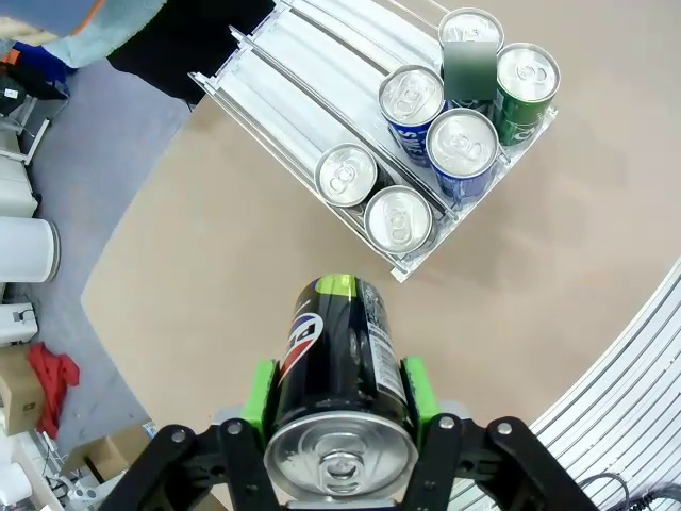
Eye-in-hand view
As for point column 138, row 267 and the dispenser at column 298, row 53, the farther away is point column 138, row 267.
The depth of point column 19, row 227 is 155.8 cm.
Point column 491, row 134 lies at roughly 24.8 cm from the camera.
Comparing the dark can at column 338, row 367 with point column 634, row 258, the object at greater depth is point column 634, row 258.
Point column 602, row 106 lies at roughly 33.8 cm from the camera.
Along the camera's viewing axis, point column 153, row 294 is 51.4 cm out.
